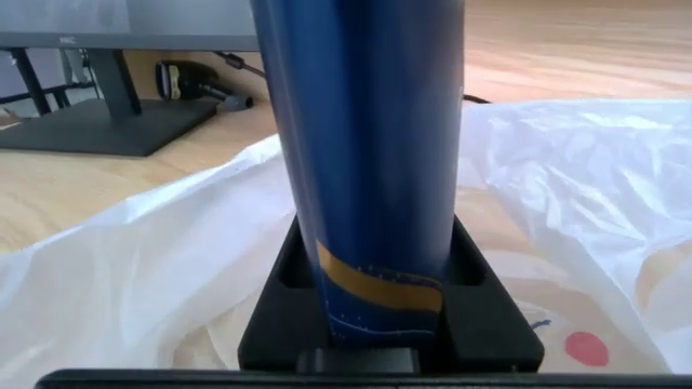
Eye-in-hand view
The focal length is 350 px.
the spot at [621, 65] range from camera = 13in
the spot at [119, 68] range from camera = 17in
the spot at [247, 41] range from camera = 14in
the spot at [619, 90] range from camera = 13in
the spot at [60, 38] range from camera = 16in
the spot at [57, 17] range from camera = 16in
